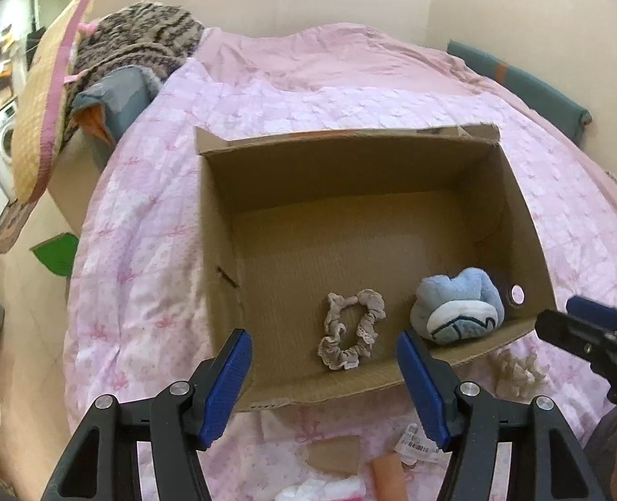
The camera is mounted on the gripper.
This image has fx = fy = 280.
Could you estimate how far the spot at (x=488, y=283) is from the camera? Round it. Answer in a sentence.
The z-distance from the camera to the spot at (x=488, y=283) is 21 cm.
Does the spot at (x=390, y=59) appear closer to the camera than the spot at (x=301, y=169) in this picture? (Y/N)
N
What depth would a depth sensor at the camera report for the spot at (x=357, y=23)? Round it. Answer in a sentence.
The estimated depth of the spot at (x=357, y=23) from the camera is 124 cm.
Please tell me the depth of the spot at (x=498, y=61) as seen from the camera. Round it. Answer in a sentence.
Looking through the camera, the spot at (x=498, y=61) is about 87 cm away.
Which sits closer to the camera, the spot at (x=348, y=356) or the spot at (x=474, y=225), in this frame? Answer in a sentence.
Of the two, the spot at (x=348, y=356) and the spot at (x=474, y=225), the one nearest the camera is the spot at (x=348, y=356).
